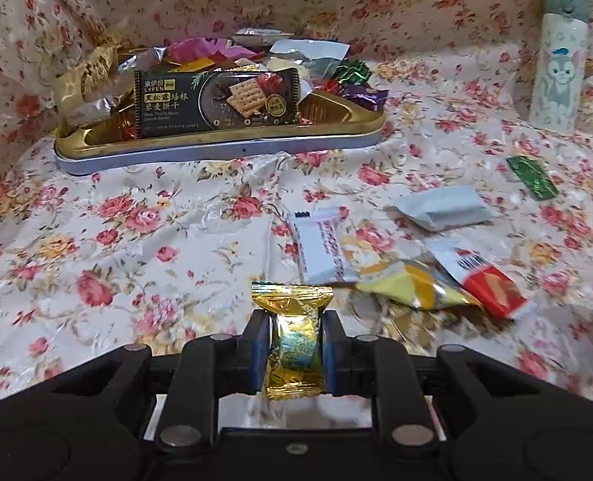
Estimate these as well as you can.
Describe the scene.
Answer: A black gripper holds a small shiny gold packet over a surface covered in a flowery sheet. Several other wrapped snacks lie loose to the right, and a gold tray piled with more packets sits at the back. A light-coloured bottle stands in the upper right corner.
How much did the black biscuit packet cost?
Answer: Can't tell; no price is visible.
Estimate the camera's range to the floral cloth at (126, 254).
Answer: 24.5 centimeters
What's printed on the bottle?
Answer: It has a cartoon animal character with long ears, wearing a blue-green hat.
